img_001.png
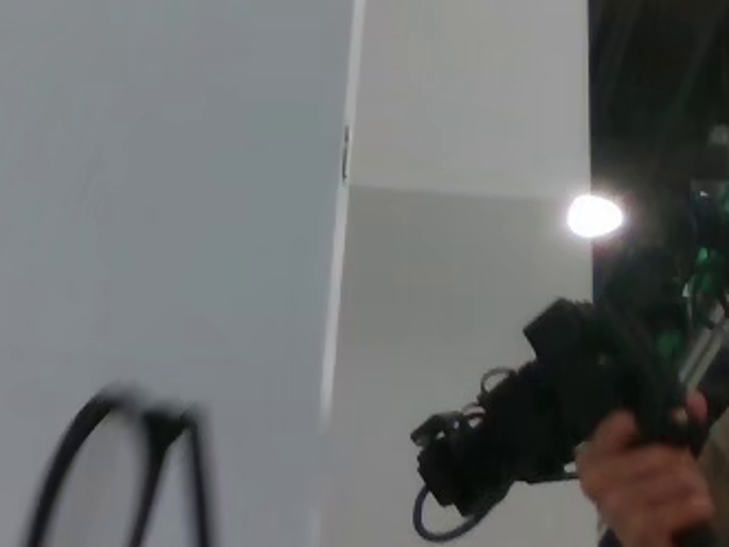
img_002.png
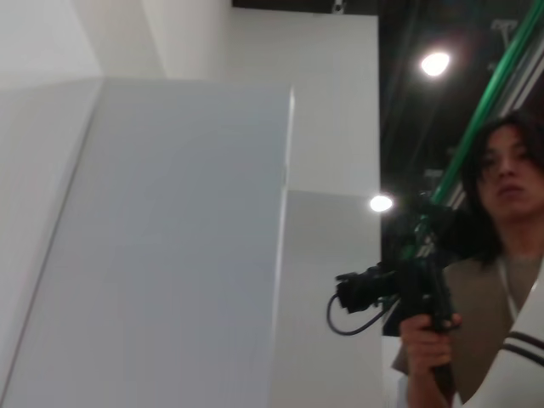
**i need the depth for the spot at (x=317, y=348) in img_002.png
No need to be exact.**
63 in.

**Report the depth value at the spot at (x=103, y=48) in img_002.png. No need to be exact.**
41 in.

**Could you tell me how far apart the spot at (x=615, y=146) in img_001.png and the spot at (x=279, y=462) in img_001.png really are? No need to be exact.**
181 in.

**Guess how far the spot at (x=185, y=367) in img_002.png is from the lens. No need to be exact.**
29 in.

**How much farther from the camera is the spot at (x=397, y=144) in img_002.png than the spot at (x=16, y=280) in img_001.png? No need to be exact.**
155 in.

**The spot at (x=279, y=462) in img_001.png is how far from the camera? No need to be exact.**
32 in.

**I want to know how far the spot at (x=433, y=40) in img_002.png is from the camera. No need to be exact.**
149 in.

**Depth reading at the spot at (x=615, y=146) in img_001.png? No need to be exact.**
206 in.

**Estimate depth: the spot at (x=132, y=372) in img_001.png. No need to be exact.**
33 in.

